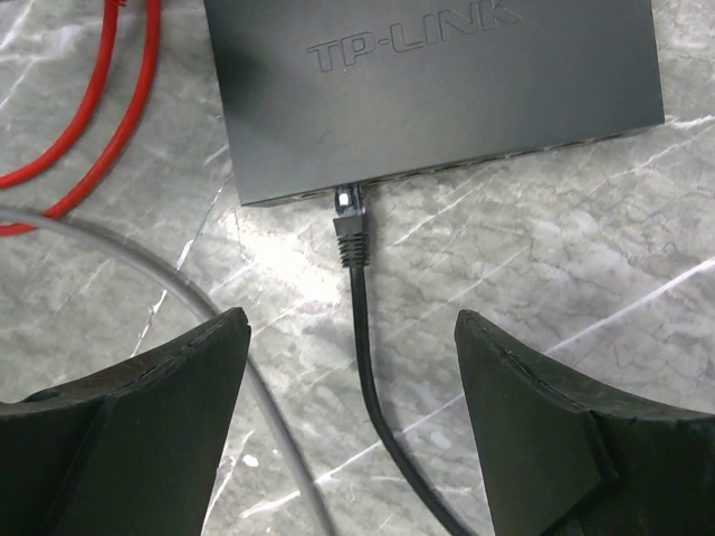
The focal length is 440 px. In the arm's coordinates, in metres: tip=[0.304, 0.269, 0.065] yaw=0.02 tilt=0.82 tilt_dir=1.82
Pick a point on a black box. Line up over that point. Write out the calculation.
Black box: at (343, 92)
Spot straight below the gripper: (382, 297)
Offset right in the picture ≈ -0.009 m
Offset up in the picture ≈ 0.083 m
Picture right, in the arm's axes = (cos(yaw), sin(yaw)) = (cos(0.02), sin(0.02)) = (1.000, 0.020)
Picture up, in the arm's axes = (-sin(yaw), cos(yaw)) = (-0.020, 1.000)
Move = offset right × picture right + offset up × picture up = -0.009 × (1.000, 0.020) + 0.083 × (-0.020, 1.000) = (-0.011, 0.083) m
New position = tip + move = (0.304, 0.269) + (-0.011, 0.083) = (0.293, 0.352) m
Distance to move = √((-0.011)² + 0.083²) = 0.084 m
Lined up to begin with (within 0.02 m)? 0.084 ≥ 0.02, so no
